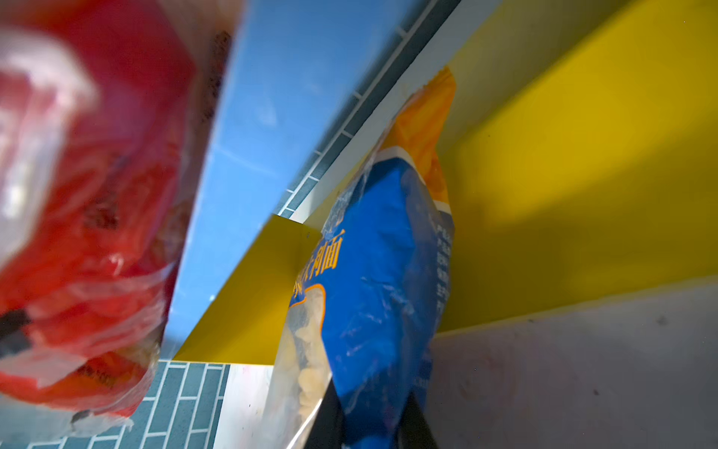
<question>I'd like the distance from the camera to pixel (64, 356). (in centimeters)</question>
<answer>about 8.3 centimeters</answer>
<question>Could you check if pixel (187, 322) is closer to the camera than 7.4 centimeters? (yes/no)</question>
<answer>no</answer>
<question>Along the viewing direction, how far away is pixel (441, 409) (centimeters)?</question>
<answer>about 14.9 centimeters</answer>
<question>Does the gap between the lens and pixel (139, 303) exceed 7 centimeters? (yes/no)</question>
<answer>yes</answer>
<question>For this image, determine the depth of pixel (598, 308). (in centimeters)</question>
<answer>about 10.5 centimeters</answer>
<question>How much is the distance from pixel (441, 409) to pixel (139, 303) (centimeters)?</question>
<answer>about 15.6 centimeters</answer>
